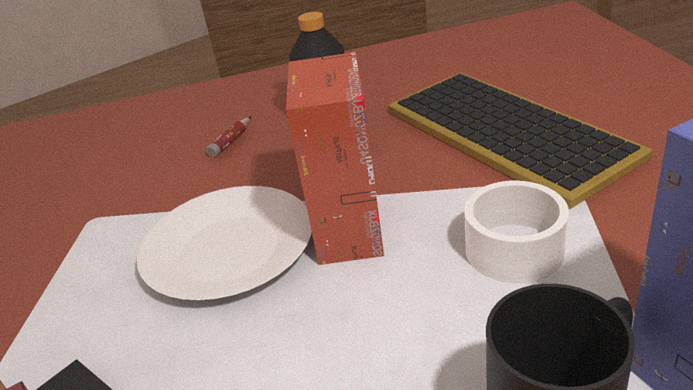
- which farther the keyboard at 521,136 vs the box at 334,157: The keyboard.
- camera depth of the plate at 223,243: 66.1 centimeters.
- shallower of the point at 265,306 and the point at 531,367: The point at 531,367.
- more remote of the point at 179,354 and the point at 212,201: The point at 212,201.
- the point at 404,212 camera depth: 66.9 centimeters.
